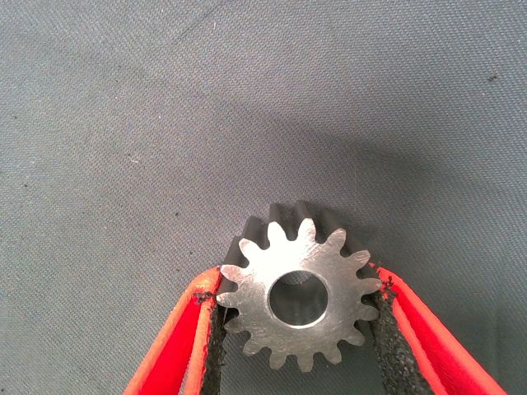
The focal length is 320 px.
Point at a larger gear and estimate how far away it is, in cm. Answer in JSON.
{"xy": [300, 320], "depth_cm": 8.0}
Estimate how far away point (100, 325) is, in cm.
10.9
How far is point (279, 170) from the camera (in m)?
0.10
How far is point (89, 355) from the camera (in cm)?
11.1
